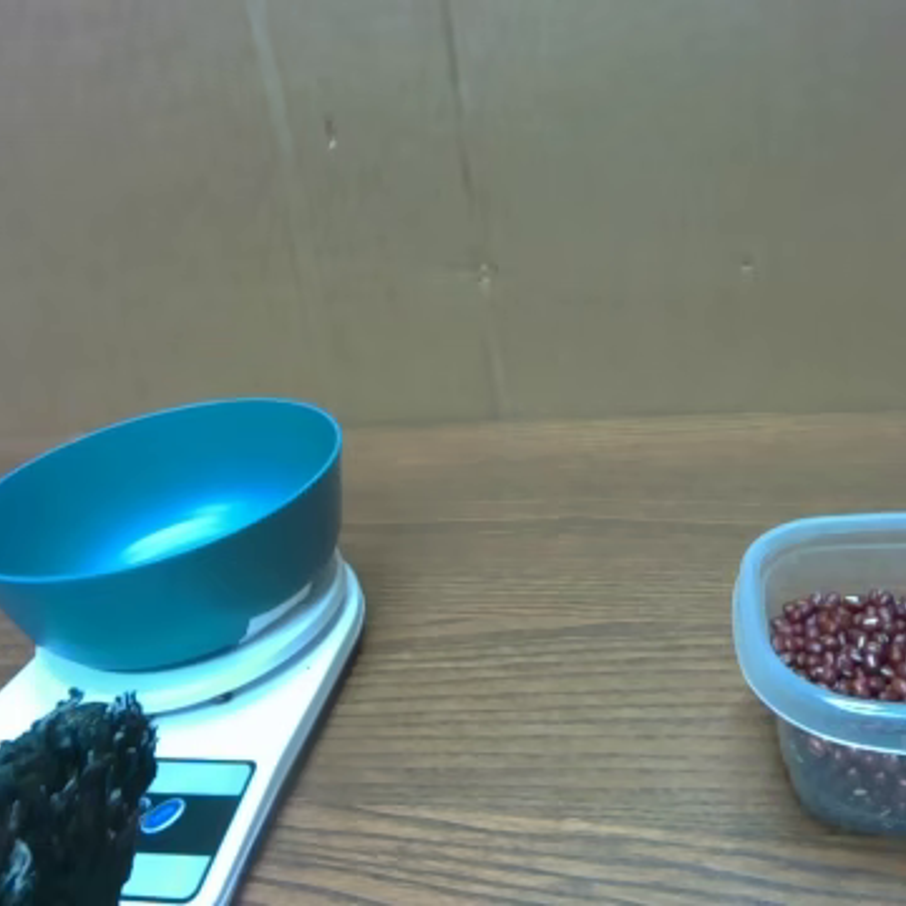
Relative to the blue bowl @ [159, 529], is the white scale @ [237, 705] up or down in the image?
down
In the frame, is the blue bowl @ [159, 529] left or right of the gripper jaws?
left
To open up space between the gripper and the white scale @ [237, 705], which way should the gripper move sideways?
right
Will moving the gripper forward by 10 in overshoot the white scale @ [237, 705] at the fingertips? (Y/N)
Y
